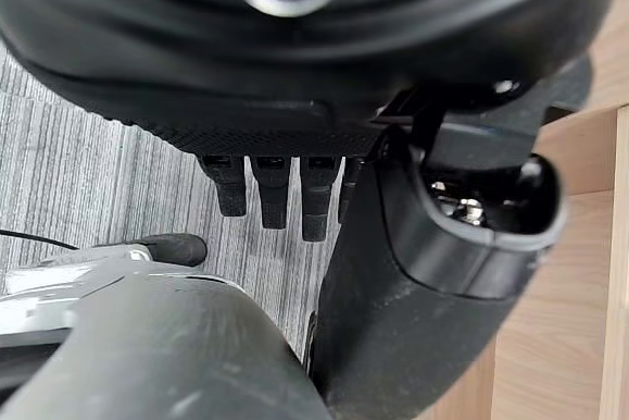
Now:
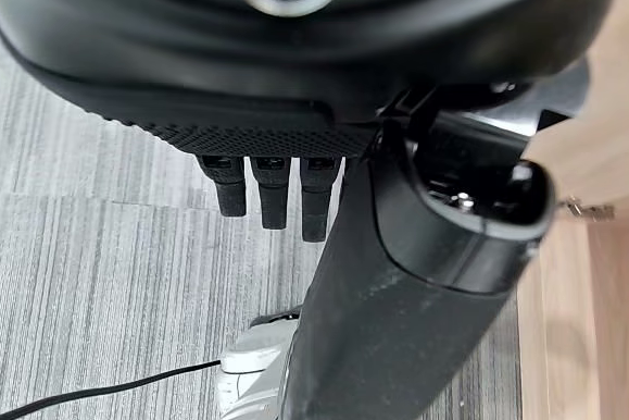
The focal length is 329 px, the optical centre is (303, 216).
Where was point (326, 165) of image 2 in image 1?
on the gripper
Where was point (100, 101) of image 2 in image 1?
on the gripper
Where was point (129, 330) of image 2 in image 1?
out of view
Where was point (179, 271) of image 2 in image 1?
out of view
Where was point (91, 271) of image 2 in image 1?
out of view
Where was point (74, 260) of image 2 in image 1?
out of view
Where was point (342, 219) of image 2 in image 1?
on the gripper
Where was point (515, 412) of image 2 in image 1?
hidden
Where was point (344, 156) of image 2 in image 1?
on the gripper
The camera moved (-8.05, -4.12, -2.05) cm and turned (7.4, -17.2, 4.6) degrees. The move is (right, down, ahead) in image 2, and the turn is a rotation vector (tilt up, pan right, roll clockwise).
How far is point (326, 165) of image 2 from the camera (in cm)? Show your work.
Match in image 1: it moves with the camera, so can't triangulate
Depth by eye ≈ 12.3 cm
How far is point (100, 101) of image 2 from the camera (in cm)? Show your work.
Match in image 1: it moves with the camera, so can't triangulate
Depth by eye ≈ 6.0 cm
